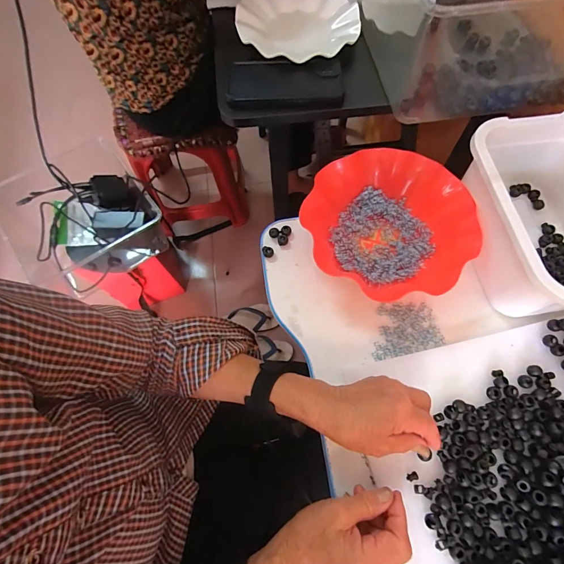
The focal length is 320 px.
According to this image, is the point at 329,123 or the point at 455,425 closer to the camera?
the point at 455,425

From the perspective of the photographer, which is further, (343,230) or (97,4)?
(97,4)

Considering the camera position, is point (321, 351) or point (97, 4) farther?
point (97, 4)

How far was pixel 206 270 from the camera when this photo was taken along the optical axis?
1228mm

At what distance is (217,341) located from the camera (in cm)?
37.0

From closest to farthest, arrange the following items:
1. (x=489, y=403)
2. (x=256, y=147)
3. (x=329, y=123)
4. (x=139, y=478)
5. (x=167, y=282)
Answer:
(x=139, y=478) < (x=489, y=403) < (x=329, y=123) < (x=167, y=282) < (x=256, y=147)

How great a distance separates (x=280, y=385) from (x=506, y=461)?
26.9 cm

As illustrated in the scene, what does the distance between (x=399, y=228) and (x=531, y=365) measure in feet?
0.81

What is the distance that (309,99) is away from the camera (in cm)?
45.6

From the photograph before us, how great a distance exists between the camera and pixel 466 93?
433 millimetres

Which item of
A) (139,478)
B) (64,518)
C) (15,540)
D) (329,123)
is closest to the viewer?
(15,540)

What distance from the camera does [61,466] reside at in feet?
0.80

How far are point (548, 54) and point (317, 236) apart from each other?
0.43 metres

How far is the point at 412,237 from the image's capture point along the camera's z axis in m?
0.47

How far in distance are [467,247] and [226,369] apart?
330mm

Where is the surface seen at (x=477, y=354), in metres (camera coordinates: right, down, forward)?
(0.249, 0.093, 0.400)

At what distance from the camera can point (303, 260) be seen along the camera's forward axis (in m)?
0.48

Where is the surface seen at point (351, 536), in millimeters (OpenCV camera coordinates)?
(65, 239, 293)

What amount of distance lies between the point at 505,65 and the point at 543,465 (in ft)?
1.70

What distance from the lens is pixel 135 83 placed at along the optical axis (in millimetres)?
703

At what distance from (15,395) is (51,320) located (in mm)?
68

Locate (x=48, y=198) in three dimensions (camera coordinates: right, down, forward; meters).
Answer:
(-0.576, -0.204, 0.821)

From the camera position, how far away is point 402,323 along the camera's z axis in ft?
1.41
